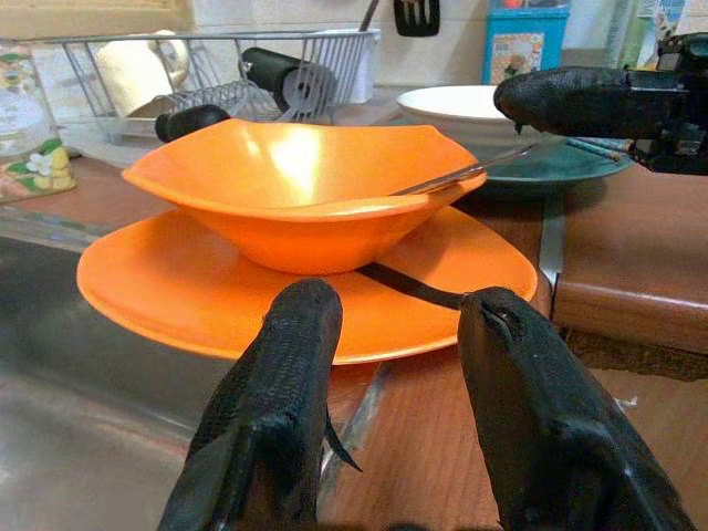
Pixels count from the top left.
(1) From the camera, how far is pixel (387, 187) (centimetres)? Leave out the unit.
Solution: 30.0
(2) Depth estimate for pixel (622, 96), please. Use centimetres. Leave out the unit.
Solution: 20.0
(3) Pixel (513, 82): more than 9 centimetres from the lens or not?
Solution: Yes.
(4) how far away is pixel (21, 92) from the camera in this shot
Use centimetres. Leave out the unit.
Solution: 35.8
(5) Please report the distance between the lens and pixel (43, 475). Use centimetres. Leave out the unit.
Solution: 33.0
